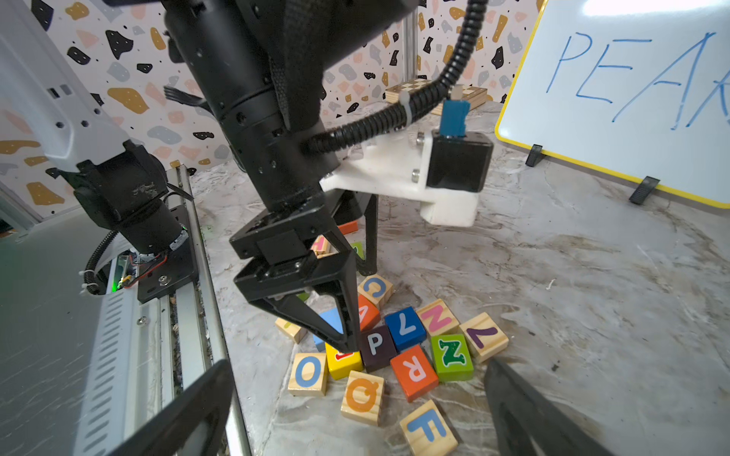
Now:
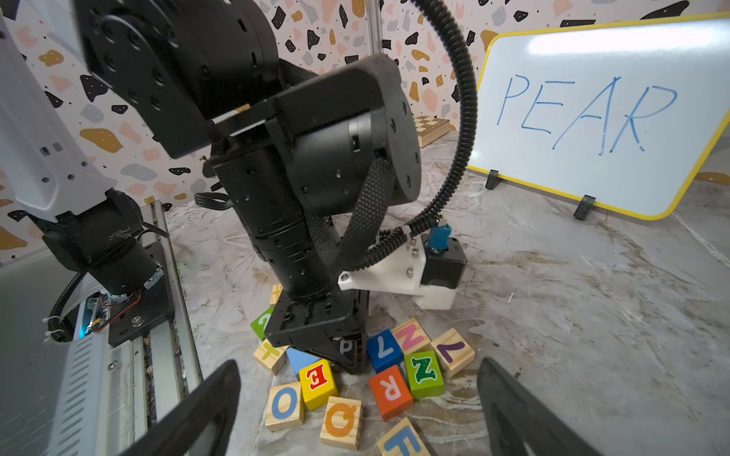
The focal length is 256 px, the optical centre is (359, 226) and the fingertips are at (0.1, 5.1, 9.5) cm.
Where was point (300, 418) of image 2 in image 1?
[322, 389]
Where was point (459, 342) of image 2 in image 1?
[491, 328]
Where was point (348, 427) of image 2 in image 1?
[370, 403]
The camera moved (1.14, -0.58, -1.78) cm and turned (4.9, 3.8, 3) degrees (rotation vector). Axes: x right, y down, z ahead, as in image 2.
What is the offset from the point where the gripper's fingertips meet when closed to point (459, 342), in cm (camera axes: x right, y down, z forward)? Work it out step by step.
Same point in image 1: (491, 328)
Lens distortion: small
Without the rotation = (491, 328) rotated by (-4.9, -3.8, -3) degrees = (480, 344)
Shift in x = 480 - 459 = 21 px
Pixels from centre = 480 - 359 = 121 px
Depth = (focal length · move right - pixels from centre · move ahead) / shift = (256 · 1.14 - 121 · (-1.78)) / 21 = (291.84 - (-215.38)) / 21 = 507.22 / 21 = 24.2 cm
Right of the camera ≈ 9.4 cm
Down from the camera ≈ 10.2 cm
From the fingertips = (right, down, depth) - fingertips = (9.4, 10.2, 24.2) - (0.1, 5.1, 9.5) = (9.3, 5.1, 14.7) cm
Between the fingers? no
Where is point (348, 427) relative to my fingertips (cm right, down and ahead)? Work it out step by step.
Same point in image 1: (370, 403)
Lens distortion: small, but non-square pixels can throw off triangulation
Depth by eye ≈ 20.7 cm
Right of the camera ≈ -0.9 cm
Down from the camera ≈ 15.2 cm
From the fingertips = (right, down, depth) - fingertips = (-0.9, 15.2, 20.7) - (0.1, 5.1, 9.5) = (-1.0, 10.1, 11.2) cm
Between the fingers? no
